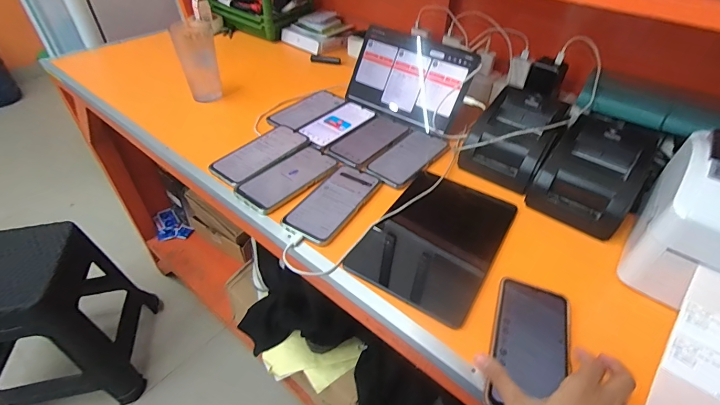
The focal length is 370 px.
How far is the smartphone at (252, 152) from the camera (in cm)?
64.5
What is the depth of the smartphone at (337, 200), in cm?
57.0
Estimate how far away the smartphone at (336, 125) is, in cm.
73.2
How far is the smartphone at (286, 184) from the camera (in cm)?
60.6
